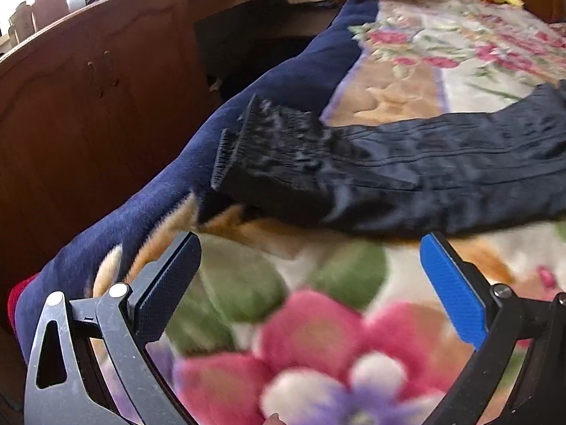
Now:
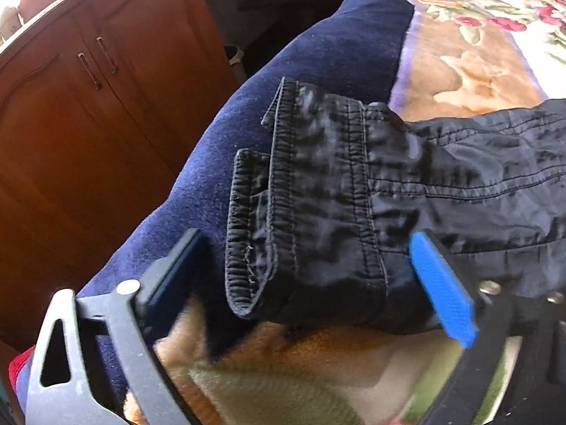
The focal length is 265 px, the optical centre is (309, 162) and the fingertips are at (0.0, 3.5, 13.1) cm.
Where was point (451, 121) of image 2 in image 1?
[360, 126]
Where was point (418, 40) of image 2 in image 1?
[355, 77]
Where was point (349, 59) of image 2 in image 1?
[299, 88]
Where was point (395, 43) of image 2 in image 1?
[335, 78]
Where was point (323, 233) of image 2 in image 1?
[263, 160]
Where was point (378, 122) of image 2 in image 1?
[307, 120]
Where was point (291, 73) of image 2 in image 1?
[258, 96]
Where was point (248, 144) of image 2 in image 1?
[229, 127]
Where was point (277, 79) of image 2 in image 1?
[249, 96]
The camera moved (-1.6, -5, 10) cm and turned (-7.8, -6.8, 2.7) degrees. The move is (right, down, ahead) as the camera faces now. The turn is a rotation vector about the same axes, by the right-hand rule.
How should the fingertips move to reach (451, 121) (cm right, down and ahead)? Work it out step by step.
Same point in image 1: (360, 126)
Lens distortion: too large to triangulate
Estimated depth ≈ 16.4 cm
Right of the camera ≈ 9.9 cm
Down from the camera ≈ -2.9 cm
From the fingertips = (right, down, depth) − fingertips = (9.9, -2.9, 16.4) − (0.0, 3.5, 13.1) = (9.9, -6.4, 3.3) cm
Between the fingers? no
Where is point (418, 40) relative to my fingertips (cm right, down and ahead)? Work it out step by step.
Same point in image 1: (355, 77)
Lens distortion: too large to triangulate
Estimated depth ≈ 26.1 cm
Right of the camera ≈ 12.4 cm
Down from the camera ≈ -13.9 cm
From the fingertips = (right, down, depth) − fingertips = (12.4, -13.9, 26.1) − (0.0, 3.5, 13.1) = (12.4, -17.4, 13.0) cm
Between the fingers? no
